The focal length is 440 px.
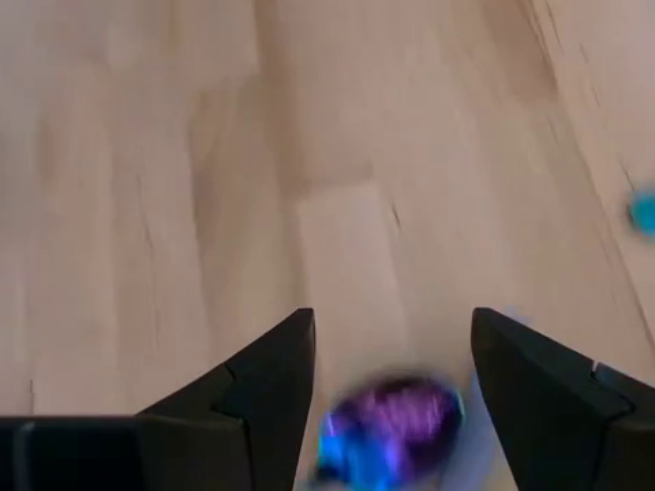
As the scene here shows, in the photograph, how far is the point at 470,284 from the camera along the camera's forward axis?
18.7 cm

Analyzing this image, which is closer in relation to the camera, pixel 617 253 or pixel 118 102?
pixel 617 253

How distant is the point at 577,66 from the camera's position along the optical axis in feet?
0.659

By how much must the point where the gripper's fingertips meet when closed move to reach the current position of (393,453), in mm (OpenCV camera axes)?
(6, 57, 51)

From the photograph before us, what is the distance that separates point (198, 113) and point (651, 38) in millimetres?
229

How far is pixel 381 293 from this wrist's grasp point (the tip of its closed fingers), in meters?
0.087

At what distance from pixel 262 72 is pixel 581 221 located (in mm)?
178

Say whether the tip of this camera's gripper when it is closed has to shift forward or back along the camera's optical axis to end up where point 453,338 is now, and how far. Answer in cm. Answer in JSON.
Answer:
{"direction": "forward", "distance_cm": 7.4}

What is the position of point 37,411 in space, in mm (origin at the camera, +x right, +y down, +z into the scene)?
(-139, 80, 221)

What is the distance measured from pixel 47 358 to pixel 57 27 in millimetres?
207

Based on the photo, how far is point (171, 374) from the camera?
0.685 feet

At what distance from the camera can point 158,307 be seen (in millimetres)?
220

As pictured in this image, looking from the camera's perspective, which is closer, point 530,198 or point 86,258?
point 530,198

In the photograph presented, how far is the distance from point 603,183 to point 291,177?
14.4 centimetres

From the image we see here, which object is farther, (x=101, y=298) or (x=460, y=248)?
(x=101, y=298)

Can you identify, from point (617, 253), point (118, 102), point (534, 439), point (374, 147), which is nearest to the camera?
point (534, 439)

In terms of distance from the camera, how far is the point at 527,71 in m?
0.206

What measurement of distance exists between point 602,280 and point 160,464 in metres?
0.186

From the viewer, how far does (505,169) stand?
19.6cm

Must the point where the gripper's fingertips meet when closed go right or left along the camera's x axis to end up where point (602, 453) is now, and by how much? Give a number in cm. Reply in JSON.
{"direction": "right", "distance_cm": 2.0}

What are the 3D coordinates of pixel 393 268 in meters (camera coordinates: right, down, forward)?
(0.030, 0.010, 0.197)

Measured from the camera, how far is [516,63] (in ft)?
0.684

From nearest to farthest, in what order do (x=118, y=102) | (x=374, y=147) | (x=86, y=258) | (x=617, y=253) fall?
(x=617, y=253) < (x=374, y=147) < (x=86, y=258) < (x=118, y=102)

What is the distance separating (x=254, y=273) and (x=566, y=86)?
17.2cm

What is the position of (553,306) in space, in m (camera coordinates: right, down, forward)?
(0.094, 0.025, 0.176)

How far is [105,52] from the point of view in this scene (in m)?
0.275

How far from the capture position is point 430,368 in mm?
181
